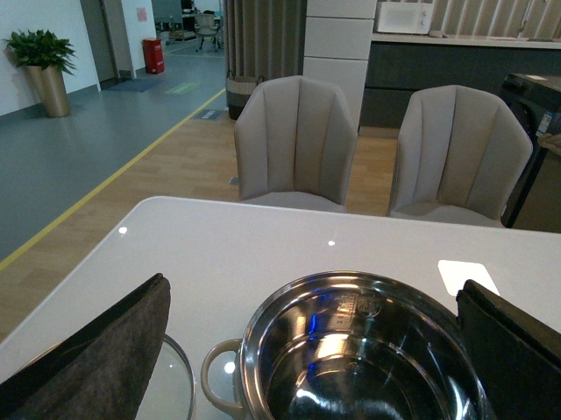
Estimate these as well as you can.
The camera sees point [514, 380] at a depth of 79 millimetres.
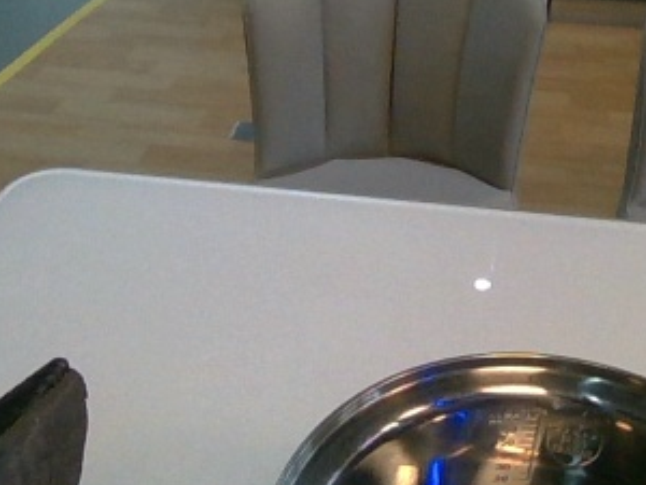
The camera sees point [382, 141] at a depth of 1526 millimetres.
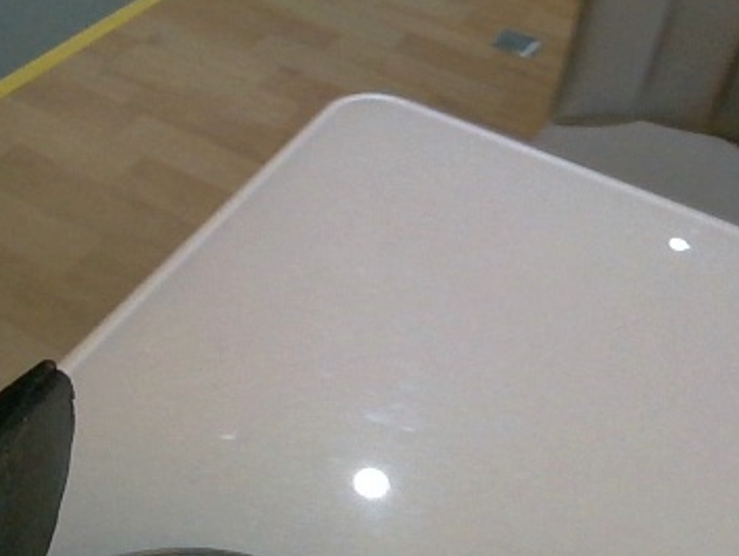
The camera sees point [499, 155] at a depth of 654 millimetres.
